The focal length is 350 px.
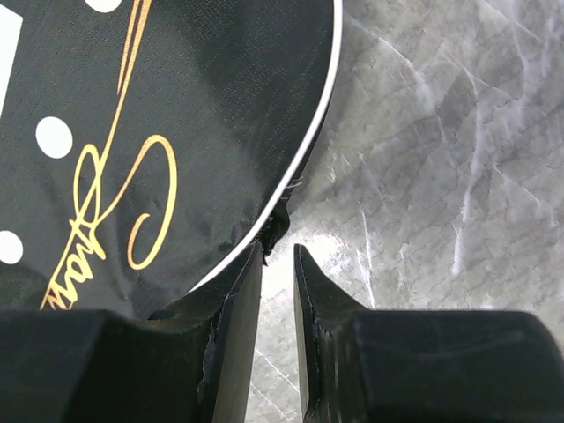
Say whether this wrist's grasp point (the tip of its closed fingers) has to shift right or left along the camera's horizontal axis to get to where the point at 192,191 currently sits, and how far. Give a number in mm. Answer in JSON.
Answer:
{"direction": "left", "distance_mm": 38}

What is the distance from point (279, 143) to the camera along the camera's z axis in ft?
0.472

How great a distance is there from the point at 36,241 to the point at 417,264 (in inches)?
7.72

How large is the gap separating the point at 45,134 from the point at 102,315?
161 mm

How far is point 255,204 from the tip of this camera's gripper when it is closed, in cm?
2.3

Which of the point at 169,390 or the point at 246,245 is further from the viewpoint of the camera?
the point at 246,245

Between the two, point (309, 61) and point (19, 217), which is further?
point (19, 217)

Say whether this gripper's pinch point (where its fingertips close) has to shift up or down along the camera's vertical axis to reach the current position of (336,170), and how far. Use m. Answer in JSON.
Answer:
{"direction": "up", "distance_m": 0.038}

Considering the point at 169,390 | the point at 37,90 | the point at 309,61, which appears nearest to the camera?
the point at 169,390

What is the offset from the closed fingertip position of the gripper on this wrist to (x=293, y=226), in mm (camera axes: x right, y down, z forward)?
(8, -9, 35)

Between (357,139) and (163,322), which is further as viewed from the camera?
(357,139)

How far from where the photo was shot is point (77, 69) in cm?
14.9

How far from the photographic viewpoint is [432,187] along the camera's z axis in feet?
0.540

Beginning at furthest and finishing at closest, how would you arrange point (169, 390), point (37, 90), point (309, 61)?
point (37, 90) → point (309, 61) → point (169, 390)

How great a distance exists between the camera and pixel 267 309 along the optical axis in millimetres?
204

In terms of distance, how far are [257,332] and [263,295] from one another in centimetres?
2.7

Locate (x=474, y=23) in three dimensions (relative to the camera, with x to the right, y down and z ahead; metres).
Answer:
(0.077, -0.077, 0.141)

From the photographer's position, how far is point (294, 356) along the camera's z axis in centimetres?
21.1

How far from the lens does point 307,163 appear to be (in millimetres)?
173

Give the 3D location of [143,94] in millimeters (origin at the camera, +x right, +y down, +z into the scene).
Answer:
(-62, -49, 146)

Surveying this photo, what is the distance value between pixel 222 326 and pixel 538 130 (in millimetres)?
153

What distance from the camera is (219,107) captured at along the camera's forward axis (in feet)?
0.462

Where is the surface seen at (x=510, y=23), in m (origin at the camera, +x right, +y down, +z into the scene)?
(0.090, -0.076, 0.139)

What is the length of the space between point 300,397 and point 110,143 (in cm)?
18.6

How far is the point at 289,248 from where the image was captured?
18.9 centimetres

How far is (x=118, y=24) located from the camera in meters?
0.139

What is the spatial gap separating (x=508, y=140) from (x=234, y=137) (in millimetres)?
120
